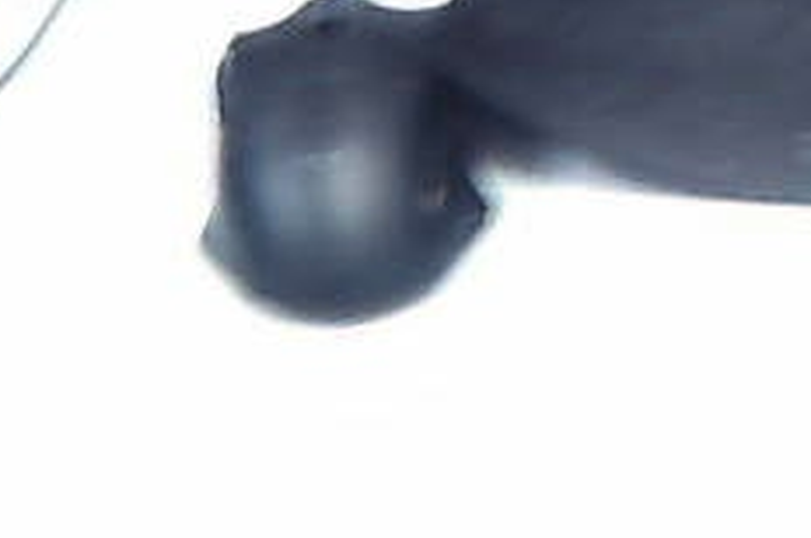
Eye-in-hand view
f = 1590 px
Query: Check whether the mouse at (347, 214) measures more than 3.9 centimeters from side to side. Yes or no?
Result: Yes.
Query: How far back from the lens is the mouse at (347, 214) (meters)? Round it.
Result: Estimated at 0.34 meters.
